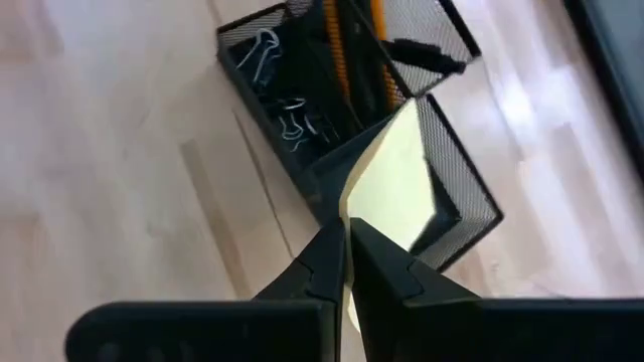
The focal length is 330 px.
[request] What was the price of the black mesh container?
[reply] The photo does not show what the mesh container cost.
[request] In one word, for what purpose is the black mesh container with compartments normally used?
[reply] Storage
[request] Would the organizer located at (458, 196) be more than 12 centimetres from the camera in this shot? Return a boolean.
[reply] true
[request] Estimate how far from the lens point (507, 93) is. Answer in cm.
[reply] 30.8 centimetres
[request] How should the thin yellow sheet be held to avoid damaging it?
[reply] Gently, without creasing it
